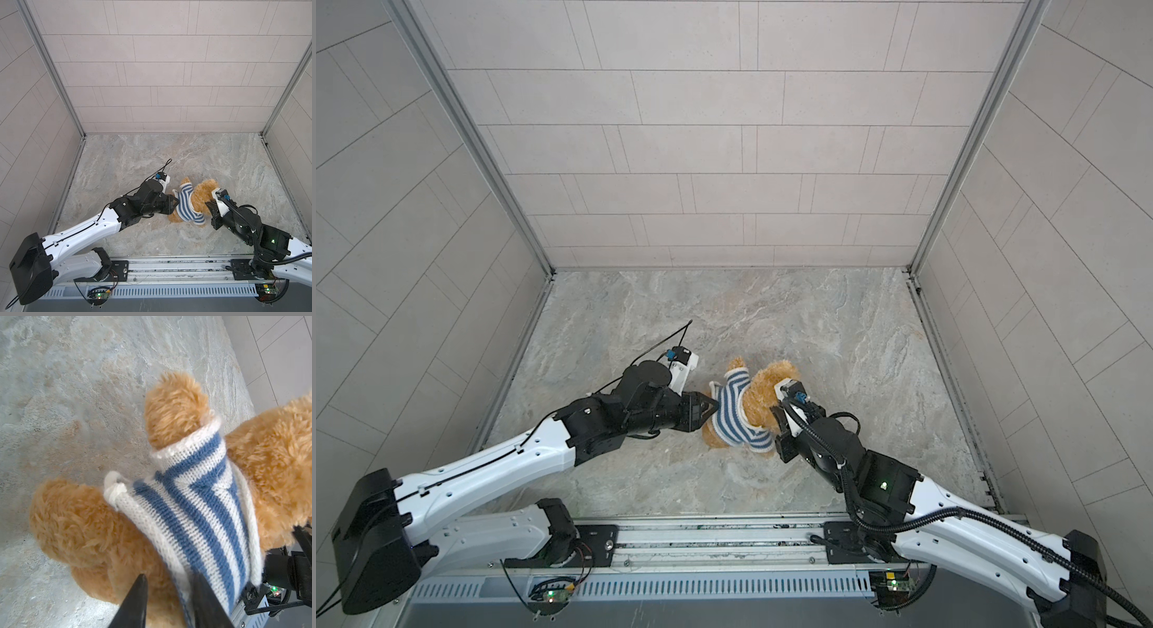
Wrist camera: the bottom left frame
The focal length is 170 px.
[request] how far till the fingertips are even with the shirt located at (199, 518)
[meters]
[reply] 0.016 meters
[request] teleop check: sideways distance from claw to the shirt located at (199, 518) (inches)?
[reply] 0.7 inches right
